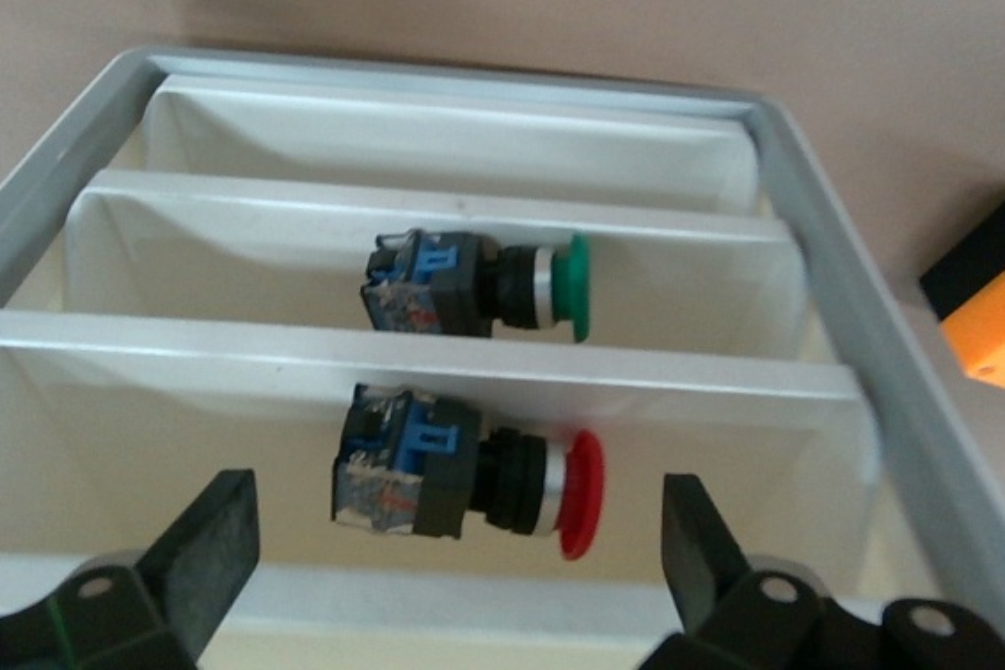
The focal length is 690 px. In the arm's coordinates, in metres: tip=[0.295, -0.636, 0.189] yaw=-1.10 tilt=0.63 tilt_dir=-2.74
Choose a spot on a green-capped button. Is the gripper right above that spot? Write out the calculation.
Green-capped button: pixel (473, 287)
Spot straight below the gripper: (472, 375)
Gap right in the picture ~ -0.004 m
Gap up in the picture ~ -0.008 m, after correcting for the viewing angle (in raw pixels, the point is above the landing spot)
Picture right, in the arm's axes = (cos(yaw), sin(yaw)) = (cos(-1.10), sin(-1.10)) = (0.454, -0.891)
Picture up, in the arm's axes = (-sin(yaw), cos(yaw)) = (0.891, 0.454)
Move = gap right * picture right + gap up * picture up = -0.004 * (0.454, -0.891) + (-0.008) * (0.891, 0.454) = (-0.009, 0.000) m
Goal = tip + move = (0.295, -0.636) + (-0.009, 0.000) = (0.286, -0.636) m
Length of the move = sqrt((-0.009)**2 + 0.000**2) = 0.009 m
Lined up (within 0.02 m)? 0.009 < 0.02, so yes
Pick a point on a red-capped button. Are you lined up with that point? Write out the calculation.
Red-capped button: pixel (460, 462)
Spot straight below the gripper: (472, 375)
Gap right in the picture ~ -0.004 m
Gap up in the picture ~ -0.018 m
Picture right, in the arm's axes = (cos(yaw), sin(yaw)) = (cos(-1.10), sin(-1.10)) = (0.454, -0.891)
Picture up, in the arm's axes = (-sin(yaw), cos(yaw)) = (0.891, 0.454)
Move = gap right * picture right + gap up * picture up = -0.004 * (0.454, -0.891) + (-0.018) * (0.891, 0.454) = (-0.018, -0.005) m
Goal = tip + move = (0.295, -0.636) + (-0.018, -0.005) = (0.277, -0.641) m
Length of the move = sqrt((-0.018)**2 + (-0.005)**2) = 0.019 m
Lined up (within 0.02 m)? 0.019 < 0.02, so yes
